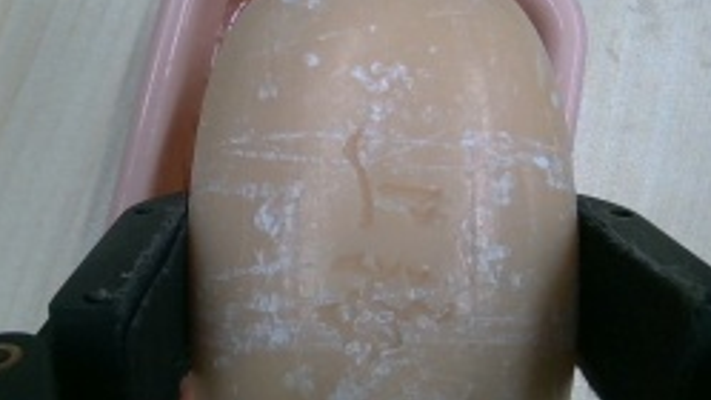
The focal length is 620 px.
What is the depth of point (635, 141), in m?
0.153
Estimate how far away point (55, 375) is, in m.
0.067
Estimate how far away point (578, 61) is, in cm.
12.3
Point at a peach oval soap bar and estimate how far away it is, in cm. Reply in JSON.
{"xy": [384, 198], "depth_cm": 7.5}
